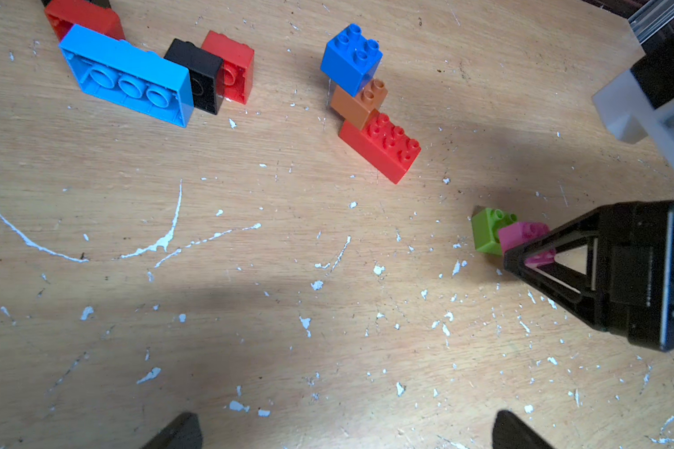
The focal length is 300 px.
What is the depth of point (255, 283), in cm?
19.5
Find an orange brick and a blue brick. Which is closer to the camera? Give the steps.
Orange brick: at (357, 110), depth ≈ 22.8 cm
Blue brick: at (119, 72), depth ≈ 18.9 cm
Compare the depths: 18.9 < 22.8
Closer: blue brick
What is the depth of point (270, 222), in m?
0.211
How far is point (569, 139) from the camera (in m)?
0.378
